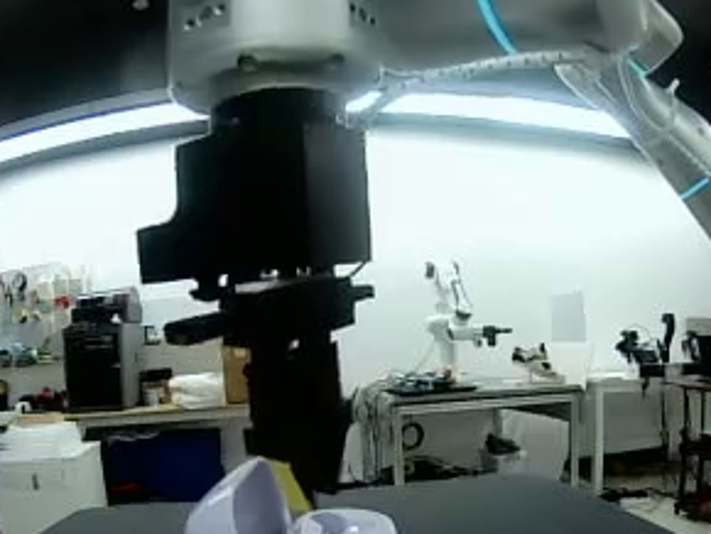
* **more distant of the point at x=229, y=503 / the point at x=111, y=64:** The point at x=111, y=64.
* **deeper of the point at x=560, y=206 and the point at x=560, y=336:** The point at x=560, y=206.
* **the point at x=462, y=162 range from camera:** 3.43 m.
